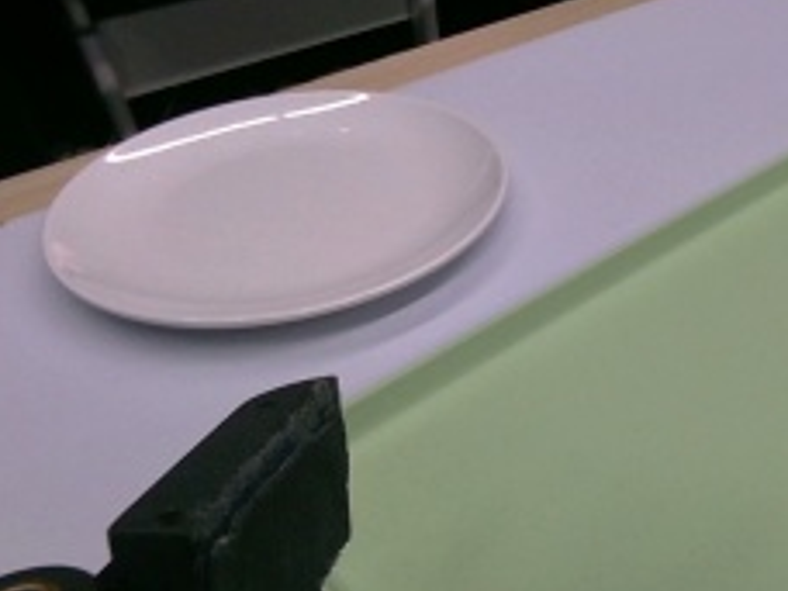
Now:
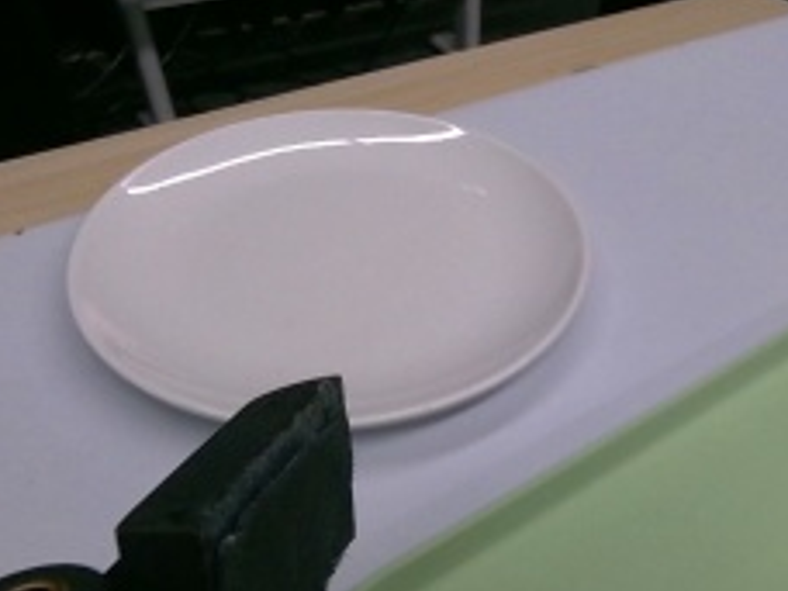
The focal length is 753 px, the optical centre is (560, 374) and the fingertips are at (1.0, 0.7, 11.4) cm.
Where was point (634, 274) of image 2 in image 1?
[554, 189]
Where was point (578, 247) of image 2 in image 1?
[495, 169]
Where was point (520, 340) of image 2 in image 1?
[450, 232]
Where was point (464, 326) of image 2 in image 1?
[404, 236]
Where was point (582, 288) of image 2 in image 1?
[501, 197]
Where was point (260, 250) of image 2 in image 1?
[220, 203]
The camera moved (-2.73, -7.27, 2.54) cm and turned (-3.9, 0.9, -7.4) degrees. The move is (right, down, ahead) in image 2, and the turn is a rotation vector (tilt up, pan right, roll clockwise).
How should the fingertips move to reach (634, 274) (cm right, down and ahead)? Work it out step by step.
Match in image 1: (554, 189)
Lens distortion: small
Without the rotation = (554, 189) rotated by (3.9, -0.9, 7.4) degrees = (570, 134)
Shift in y = 134 - 274 = -140 px
Pixels from centre = 134 - 374 = -240 px
Depth = (focal length · move down - pixels from centre · move ahead) / shift = (753 · (-7.27) - (-240) · 2.54) / (-140) = (-5474.31 - (-609.6)) / (-140) = -4864.71 / (-140) = 34.7 cm
Right of the camera = (x - centre x) · depth / focal length = (634 - 560) · 34.7 / 753 = 3.4 cm
Down from the camera = (y - centre y) · depth / focal length = (274 - 374) · 34.7 / 753 = -4.6 cm
Offset = (right, down, depth) - fingertips = (3.4, -4.6, 34.7) - (1.0, 0.7, 11.4) = (2.4, -5.3, 23.3) cm
Between the fingers? no
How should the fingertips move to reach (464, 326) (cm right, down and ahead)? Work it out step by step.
Match in image 1: (404, 236)
Lens distortion: small
Without the rotation = (404, 236) rotated by (3.9, -0.9, 7.4) degrees = (412, 162)
Shift in y = 162 - 326 = -164 px
Pixels from centre = 162 - 374 = -212 px
Depth = (focal length · move down - pixels from centre · move ahead) / shift = (753 · (-7.27) - (-212) · 2.54) / (-164) = (-5474.31 - (-538.48)) / (-164) = -4935.83 / (-164) = 30.1 cm
Right of the camera = (x - centre x) · depth / focal length = (464 - 560) · 30.1 / 753 = -3.8 cm
Down from the camera = (y - centre y) · depth / focal length = (326 - 374) · 30.1 / 753 = -1.9 cm
Offset = (right, down, depth) - fingertips = (-3.8, -1.9, 30.1) - (1.0, 0.7, 11.4) = (-4.8, -2.6, 18.7) cm
Between the fingers? no
